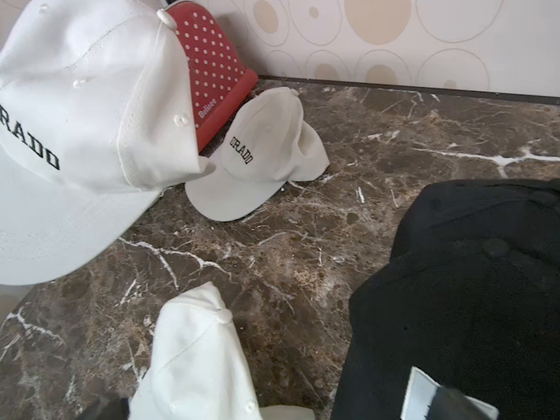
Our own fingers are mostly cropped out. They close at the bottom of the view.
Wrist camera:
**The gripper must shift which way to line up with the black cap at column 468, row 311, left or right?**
Right

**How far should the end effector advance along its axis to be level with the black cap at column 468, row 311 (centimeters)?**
9.0 cm

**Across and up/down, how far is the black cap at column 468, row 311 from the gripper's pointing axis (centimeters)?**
11.4 cm to the right, 4.2 cm down

